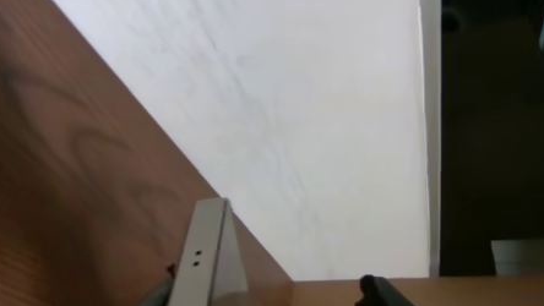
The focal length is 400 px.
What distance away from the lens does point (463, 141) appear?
1.117 metres

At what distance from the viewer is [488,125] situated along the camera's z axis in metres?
1.117

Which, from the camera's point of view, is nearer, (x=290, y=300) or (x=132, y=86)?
(x=132, y=86)

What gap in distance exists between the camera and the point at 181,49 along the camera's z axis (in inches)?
17.97

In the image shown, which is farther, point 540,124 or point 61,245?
point 540,124

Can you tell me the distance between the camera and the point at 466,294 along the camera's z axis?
89.4 cm

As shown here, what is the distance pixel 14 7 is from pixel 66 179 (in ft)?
0.544

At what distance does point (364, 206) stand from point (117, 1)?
510 millimetres

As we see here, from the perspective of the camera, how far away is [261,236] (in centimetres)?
86.4

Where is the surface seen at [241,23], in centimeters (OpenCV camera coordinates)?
(-3.1, -13.5, 41.8)

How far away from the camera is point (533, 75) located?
116.6 cm

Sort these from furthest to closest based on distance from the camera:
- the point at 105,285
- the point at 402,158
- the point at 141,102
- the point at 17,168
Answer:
1. the point at 402,158
2. the point at 141,102
3. the point at 105,285
4. the point at 17,168

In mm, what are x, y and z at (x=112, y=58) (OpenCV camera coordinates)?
(-187, -111, 475)

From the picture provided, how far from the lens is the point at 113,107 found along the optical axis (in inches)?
19.13

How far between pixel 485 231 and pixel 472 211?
0.062 m

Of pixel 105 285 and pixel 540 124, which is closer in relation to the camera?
pixel 105 285

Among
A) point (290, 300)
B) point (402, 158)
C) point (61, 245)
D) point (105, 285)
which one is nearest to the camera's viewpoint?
point (61, 245)

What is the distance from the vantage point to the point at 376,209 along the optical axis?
28.46 inches

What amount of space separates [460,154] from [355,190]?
576 millimetres

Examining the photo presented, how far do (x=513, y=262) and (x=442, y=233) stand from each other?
0.168 meters

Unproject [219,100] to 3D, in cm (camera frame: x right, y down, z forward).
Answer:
(-6.7, -6.7, 52.1)

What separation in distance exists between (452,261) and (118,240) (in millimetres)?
793

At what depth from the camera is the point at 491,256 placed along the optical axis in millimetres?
920
